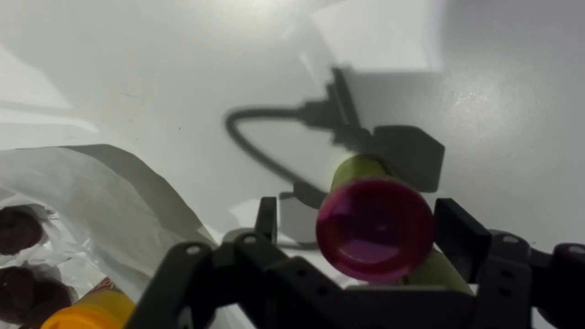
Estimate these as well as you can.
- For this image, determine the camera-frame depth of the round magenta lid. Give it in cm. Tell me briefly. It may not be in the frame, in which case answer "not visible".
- Approximately 15.2 cm.
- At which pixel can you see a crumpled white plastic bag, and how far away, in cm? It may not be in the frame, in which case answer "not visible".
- (x=100, y=205), 17.1 cm
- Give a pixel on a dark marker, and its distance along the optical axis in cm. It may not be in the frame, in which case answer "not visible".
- not visible
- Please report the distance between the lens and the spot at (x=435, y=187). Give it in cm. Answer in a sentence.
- It's about 19.5 cm away.
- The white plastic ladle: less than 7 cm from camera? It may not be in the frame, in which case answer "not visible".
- not visible
